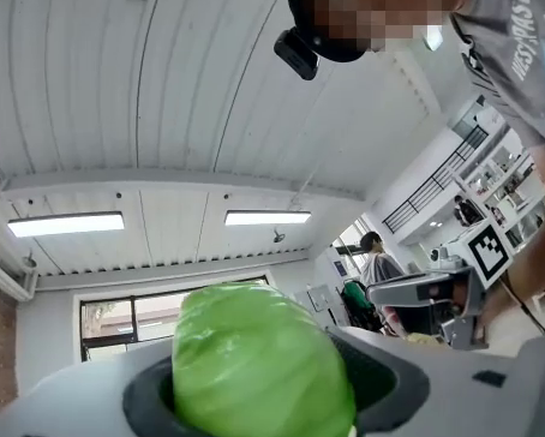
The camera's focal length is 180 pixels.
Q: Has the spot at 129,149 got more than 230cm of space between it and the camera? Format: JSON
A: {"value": false}
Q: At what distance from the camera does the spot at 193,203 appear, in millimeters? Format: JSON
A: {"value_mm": 2037}
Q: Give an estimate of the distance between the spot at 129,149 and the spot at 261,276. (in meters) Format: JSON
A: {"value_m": 3.242}
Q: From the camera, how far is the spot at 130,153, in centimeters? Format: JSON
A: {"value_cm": 130.9}
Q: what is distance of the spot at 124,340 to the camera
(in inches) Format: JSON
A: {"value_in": 76.2}
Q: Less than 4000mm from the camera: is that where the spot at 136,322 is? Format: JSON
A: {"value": true}
